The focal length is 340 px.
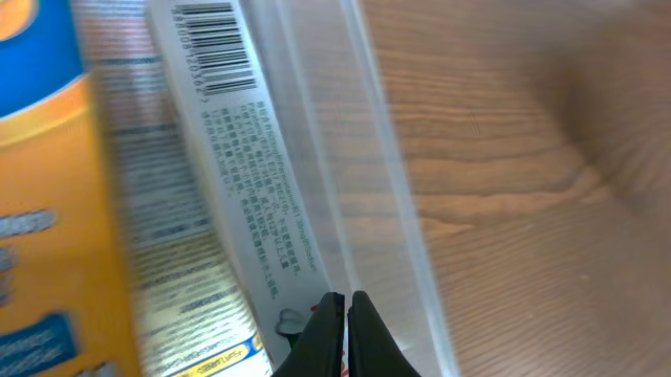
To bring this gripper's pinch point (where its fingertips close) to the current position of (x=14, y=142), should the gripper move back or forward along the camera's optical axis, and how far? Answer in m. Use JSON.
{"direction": "back", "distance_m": 0.017}

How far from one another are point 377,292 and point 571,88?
0.292m

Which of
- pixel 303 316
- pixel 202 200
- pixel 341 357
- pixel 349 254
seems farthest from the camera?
pixel 349 254

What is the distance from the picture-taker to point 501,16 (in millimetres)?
296

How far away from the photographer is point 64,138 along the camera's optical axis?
0.272 ft

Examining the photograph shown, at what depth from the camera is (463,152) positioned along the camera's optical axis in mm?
246

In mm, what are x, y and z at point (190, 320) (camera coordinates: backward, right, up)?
(-124, -54, -48)

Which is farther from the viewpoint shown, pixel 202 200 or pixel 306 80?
pixel 306 80

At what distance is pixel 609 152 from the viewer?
13.59 inches

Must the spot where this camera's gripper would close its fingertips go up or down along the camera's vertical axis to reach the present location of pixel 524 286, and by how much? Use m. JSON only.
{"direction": "down", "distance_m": 0.039}

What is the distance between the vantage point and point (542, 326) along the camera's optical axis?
0.842ft

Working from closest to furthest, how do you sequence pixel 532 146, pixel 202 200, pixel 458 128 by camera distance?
pixel 202 200 < pixel 458 128 < pixel 532 146

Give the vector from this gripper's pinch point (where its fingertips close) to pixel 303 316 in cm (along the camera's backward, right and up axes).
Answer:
(-1.8, -1.1, -0.9)

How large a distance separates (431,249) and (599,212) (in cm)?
21.2

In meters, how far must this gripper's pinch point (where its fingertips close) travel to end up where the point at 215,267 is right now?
0.059

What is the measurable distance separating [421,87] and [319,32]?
80 millimetres

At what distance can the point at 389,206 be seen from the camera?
0.209 m

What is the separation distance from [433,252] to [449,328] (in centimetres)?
4.9

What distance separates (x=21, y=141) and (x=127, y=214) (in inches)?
1.82

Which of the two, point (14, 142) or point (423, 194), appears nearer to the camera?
point (14, 142)

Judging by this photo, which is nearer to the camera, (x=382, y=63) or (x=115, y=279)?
(x=115, y=279)

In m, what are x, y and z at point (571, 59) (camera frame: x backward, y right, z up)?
(-0.339, 0.235, 0.132)

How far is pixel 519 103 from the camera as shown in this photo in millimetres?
286

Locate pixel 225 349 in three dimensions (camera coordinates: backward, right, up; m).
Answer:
(-0.128, -0.043, -0.060)

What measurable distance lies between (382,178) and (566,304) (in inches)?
7.81

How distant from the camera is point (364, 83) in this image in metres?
0.215

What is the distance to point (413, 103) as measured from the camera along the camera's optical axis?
231mm
